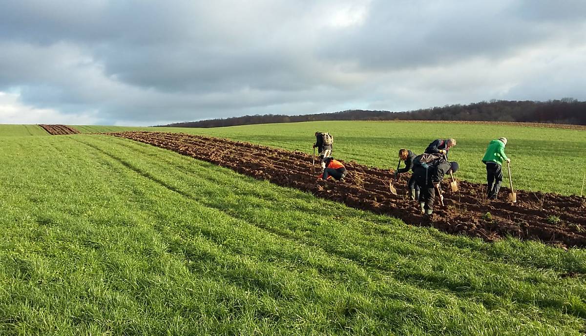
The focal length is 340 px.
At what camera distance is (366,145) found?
1025 inches

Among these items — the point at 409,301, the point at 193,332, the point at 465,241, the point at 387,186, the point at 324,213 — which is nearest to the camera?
the point at 193,332

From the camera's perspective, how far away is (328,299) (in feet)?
13.4

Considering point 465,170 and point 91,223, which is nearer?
point 91,223

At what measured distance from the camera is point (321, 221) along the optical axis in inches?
280

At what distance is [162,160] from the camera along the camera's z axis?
16.2 metres

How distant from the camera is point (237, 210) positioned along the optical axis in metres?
8.01

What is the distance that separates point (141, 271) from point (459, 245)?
5134mm

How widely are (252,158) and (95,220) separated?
9017 mm

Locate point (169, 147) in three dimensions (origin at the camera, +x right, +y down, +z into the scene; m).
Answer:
(-7.33, -1.20, 20.36)

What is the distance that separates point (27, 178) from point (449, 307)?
1294 cm

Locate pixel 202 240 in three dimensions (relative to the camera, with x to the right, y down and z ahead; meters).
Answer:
(-1.57, 1.25, 5.96)

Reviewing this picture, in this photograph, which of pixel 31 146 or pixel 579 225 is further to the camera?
pixel 31 146

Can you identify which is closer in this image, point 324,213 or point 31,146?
point 324,213

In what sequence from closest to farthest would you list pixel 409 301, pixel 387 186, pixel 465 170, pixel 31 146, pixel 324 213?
1. pixel 409 301
2. pixel 324 213
3. pixel 387 186
4. pixel 465 170
5. pixel 31 146

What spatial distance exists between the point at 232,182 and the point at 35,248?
240 inches

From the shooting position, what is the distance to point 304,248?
5.71m

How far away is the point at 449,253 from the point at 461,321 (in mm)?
2060

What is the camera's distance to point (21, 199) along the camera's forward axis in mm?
8523

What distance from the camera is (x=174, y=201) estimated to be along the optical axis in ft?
28.6

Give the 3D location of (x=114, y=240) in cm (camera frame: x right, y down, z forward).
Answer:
(-303, 122, 582)

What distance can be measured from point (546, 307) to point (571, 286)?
80cm

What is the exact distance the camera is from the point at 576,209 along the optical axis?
8234mm
